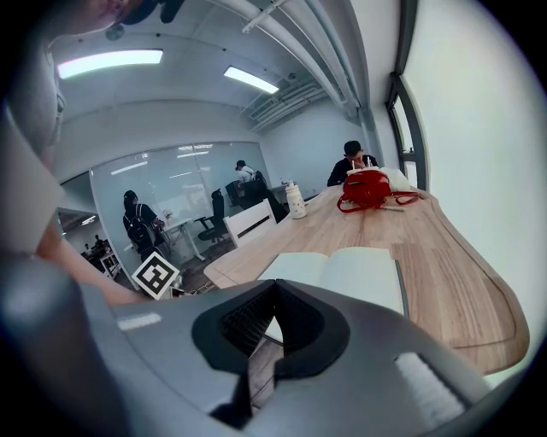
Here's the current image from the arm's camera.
Input: From the camera, how far is the notebook seen at (342,269)?
(A) 31.8 in
(B) 59.8 in
(C) 16.9 in
(D) 9.0 in
Output: (D) 9.0 in
Input: Compute the depth of the point at (385,177) in camera coordinates.
(A) 8.9 in
(B) 17.2 in
Output: (B) 17.2 in
Input: depth from camera for the point at (300,305)
(A) 2.6 in
(B) 0.6 in
(C) 1.2 in
Output: (A) 2.6 in
Input: Say how much deeper the point at (265,102) sits than the point at (273,206).
(A) 23.8 in
(B) 49.3 in
Output: (B) 49.3 in
Input: What's the distance from my viewpoint to the point at (252,161)?
(A) 215.6 in
(B) 150.4 in
(C) 73.2 in
(D) 105.0 in
Output: (B) 150.4 in
